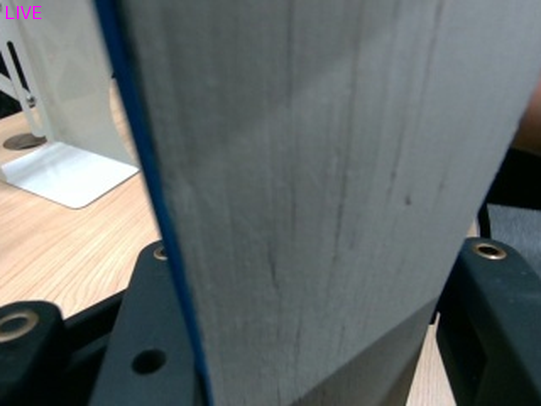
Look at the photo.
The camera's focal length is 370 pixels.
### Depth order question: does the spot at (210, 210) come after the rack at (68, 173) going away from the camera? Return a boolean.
false

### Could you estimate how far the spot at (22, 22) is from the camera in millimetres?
370

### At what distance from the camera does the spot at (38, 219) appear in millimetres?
331

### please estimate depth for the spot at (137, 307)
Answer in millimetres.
64

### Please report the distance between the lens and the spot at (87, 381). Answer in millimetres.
65

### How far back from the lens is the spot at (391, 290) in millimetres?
60

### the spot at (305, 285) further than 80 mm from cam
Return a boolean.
false

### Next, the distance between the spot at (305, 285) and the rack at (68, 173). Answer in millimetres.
408

